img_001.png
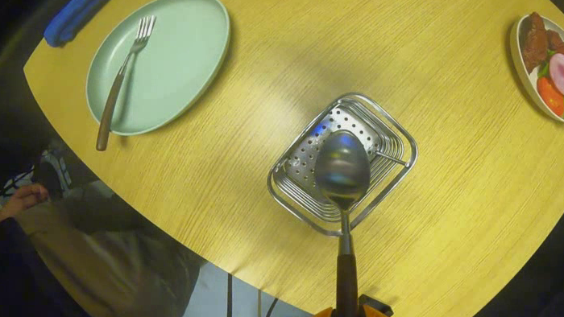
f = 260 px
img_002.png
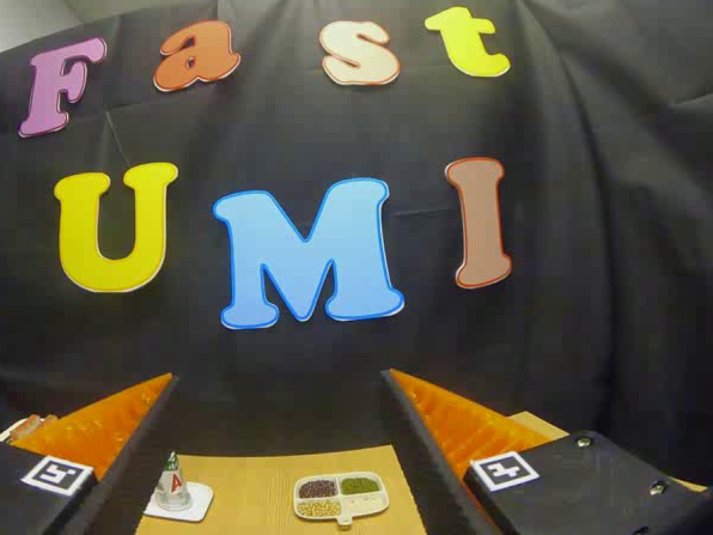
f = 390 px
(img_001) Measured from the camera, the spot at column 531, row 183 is 25.5 cm away.
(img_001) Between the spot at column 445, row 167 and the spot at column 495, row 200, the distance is 10.5 cm.
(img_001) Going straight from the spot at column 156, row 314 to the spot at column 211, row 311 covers 89.0 cm.
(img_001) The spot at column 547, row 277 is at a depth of 27.7 cm.
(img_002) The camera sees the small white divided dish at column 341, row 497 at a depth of 56.2 cm.
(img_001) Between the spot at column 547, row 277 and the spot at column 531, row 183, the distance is 29.7 cm.
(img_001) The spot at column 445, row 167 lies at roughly 27.2 cm from the camera.
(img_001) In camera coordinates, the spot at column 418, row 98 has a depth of 26.6 cm.
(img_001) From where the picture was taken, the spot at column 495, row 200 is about 26.7 cm away.
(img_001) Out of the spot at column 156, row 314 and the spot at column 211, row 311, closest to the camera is the spot at column 156, row 314.
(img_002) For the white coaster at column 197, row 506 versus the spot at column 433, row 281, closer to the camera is the white coaster at column 197, row 506.
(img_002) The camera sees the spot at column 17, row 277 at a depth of 61.3 cm.
